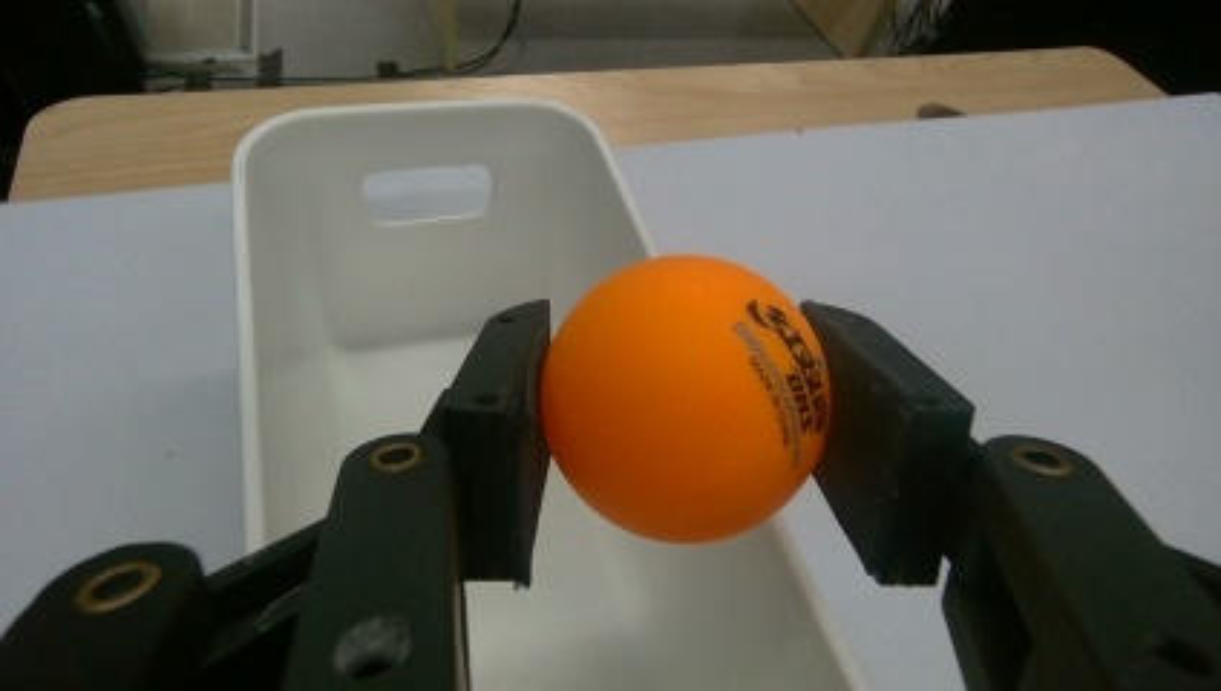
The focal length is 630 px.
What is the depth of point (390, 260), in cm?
22.0
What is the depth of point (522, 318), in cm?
10.1
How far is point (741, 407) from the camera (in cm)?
8.0
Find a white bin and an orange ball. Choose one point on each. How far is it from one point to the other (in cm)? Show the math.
White bin: at (413, 246), depth ~ 21.9 cm
Orange ball: at (683, 369), depth ~ 8.1 cm
Gap in the image plane ~ 8.7 cm
Depth gap = 21.9 - 8.1 = 13.8 cm
Distance = sqrt(gap in the image plane**2 + depth gap**2) = sqrt(8.7**2 + 13.8**2) = 16.3 cm
